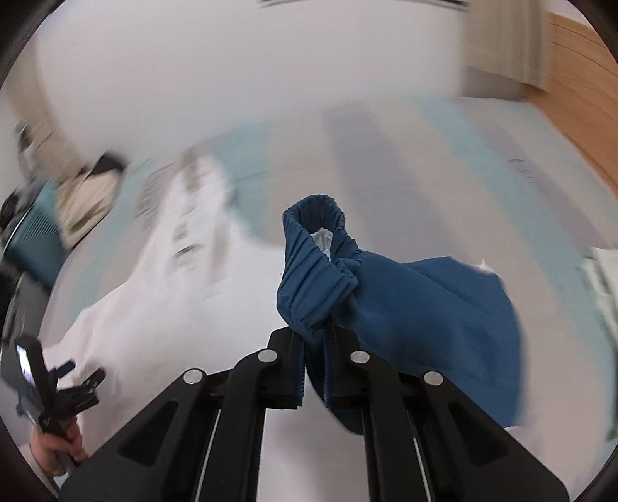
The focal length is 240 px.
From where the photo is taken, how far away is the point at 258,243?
41.8 centimetres

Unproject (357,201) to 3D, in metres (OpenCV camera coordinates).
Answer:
(0.082, -0.096, 0.443)

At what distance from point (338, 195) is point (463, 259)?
0.26 metres

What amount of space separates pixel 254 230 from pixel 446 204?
37.7cm

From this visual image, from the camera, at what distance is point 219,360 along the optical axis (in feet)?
0.96

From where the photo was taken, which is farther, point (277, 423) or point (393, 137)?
point (393, 137)

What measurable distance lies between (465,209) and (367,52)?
594mm

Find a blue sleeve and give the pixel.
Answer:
(316, 263)

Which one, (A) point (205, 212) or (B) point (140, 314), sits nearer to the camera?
(B) point (140, 314)

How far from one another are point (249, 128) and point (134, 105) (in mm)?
489

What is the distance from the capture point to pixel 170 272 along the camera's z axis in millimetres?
410

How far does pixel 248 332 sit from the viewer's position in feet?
1.04

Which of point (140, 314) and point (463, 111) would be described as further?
point (463, 111)

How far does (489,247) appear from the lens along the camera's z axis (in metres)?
0.33

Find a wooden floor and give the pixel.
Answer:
(579,77)

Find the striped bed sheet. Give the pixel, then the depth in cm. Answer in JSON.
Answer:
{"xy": [405, 162], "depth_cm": 49.4}

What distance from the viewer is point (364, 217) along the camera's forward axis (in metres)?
0.42

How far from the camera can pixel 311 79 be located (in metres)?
0.62

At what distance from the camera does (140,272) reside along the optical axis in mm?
426

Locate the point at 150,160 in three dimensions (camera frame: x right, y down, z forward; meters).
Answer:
(-0.681, -0.375, 0.756)
